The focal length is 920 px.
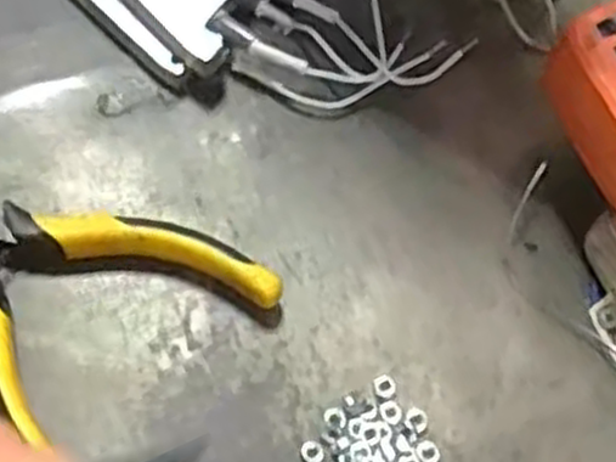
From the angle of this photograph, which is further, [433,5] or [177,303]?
[433,5]

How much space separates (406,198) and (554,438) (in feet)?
0.313

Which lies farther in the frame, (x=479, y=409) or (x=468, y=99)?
(x=468, y=99)

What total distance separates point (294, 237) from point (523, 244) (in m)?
0.081

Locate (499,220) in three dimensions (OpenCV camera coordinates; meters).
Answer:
(0.069, -0.004, 0.337)

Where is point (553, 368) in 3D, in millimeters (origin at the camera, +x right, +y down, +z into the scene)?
(82, 46, 317)

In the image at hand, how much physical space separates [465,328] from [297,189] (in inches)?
3.03

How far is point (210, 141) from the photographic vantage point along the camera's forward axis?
1.115 ft

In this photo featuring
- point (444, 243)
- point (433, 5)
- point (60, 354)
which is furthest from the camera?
point (433, 5)

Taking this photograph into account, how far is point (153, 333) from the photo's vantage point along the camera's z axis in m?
0.307

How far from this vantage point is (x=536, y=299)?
325 millimetres

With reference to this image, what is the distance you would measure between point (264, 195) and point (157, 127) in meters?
0.049

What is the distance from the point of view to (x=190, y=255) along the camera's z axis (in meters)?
0.306

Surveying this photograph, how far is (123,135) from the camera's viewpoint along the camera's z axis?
13.24 inches

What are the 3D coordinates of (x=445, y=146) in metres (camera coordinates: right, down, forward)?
(0.052, -0.032, 0.351)

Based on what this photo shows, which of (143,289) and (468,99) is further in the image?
(468,99)

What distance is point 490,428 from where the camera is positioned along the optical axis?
30.7 centimetres

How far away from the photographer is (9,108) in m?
0.326

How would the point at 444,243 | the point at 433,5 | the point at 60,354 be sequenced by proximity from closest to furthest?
the point at 60,354
the point at 444,243
the point at 433,5

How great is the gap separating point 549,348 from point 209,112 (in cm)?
14.9

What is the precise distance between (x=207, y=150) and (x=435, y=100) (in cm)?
9.1

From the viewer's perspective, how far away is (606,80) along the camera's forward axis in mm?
288

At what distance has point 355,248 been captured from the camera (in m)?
0.328
